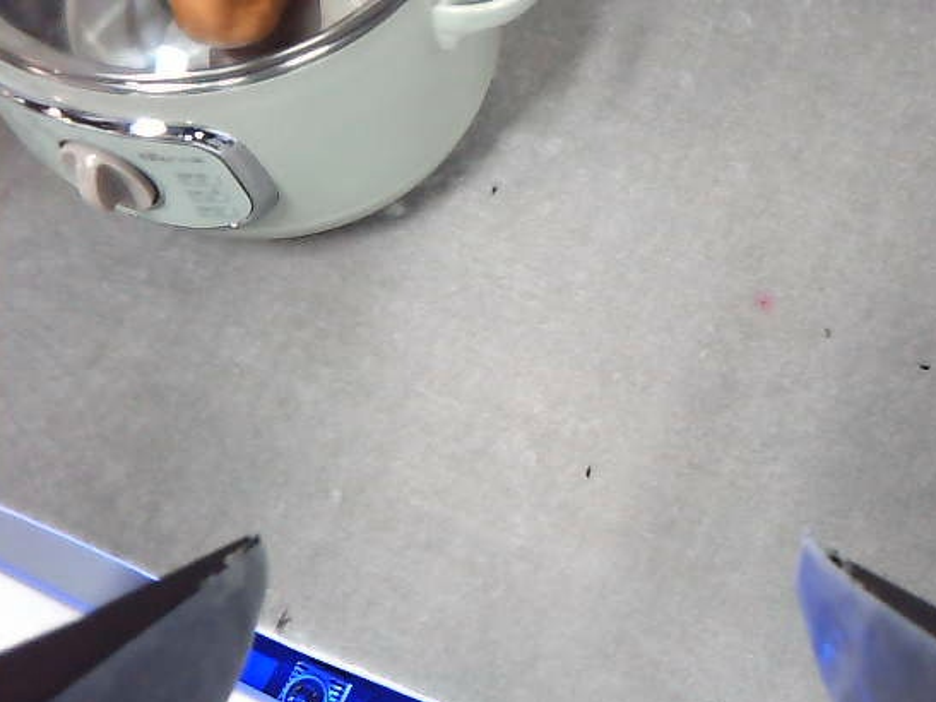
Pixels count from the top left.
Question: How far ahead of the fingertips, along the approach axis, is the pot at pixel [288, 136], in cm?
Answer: 22.3

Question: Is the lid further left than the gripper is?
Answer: yes

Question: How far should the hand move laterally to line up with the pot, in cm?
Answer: left: 10.6

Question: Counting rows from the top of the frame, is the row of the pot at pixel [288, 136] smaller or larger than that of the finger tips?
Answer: smaller

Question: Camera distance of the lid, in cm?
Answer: 33.8

